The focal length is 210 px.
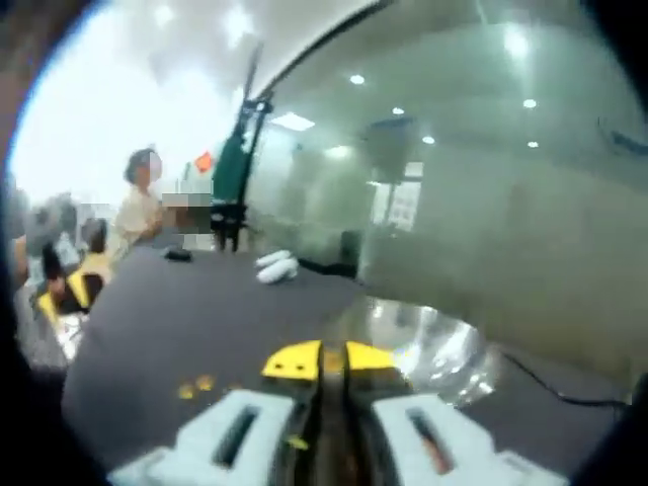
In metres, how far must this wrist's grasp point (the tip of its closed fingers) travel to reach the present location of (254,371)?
0.170

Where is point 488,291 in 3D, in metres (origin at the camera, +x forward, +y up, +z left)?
(0.384, -0.103, -0.352)

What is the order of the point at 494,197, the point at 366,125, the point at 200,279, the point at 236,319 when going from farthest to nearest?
the point at 366,125 → the point at 200,279 → the point at 494,197 → the point at 236,319

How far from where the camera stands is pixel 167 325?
23.4 centimetres

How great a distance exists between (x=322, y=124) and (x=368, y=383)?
3.628 ft

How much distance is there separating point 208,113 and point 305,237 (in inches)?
135.93

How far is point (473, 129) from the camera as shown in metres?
0.400

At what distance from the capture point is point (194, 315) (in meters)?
0.289

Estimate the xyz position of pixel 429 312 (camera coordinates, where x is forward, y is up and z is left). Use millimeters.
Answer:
(266, -93, -134)

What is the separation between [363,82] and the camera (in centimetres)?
71.3

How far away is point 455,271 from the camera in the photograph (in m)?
0.461

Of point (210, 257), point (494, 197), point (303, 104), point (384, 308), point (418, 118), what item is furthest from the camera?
point (303, 104)

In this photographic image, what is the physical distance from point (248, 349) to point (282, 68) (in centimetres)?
245.3

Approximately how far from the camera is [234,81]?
8.471 ft

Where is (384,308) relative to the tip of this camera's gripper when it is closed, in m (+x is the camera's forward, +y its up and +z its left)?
(0.144, -0.028, -0.056)

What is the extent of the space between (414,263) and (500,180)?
325mm

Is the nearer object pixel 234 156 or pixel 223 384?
pixel 223 384

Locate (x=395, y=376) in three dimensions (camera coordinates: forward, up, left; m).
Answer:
(0.069, -0.051, -0.024)

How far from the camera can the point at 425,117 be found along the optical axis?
20.08 inches

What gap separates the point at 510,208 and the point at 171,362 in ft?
2.140

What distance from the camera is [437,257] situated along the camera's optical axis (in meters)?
0.502

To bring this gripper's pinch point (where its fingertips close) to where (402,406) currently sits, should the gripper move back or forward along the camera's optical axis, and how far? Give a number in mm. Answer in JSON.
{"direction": "back", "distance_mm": 78}

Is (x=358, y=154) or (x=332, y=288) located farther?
(x=358, y=154)

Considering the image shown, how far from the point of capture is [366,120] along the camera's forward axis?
27.89 inches

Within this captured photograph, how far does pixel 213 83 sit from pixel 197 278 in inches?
154.81

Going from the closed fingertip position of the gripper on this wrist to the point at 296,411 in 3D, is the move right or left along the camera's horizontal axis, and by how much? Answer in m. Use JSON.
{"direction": "left", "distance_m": 0.023}

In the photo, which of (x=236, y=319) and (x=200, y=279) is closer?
(x=236, y=319)
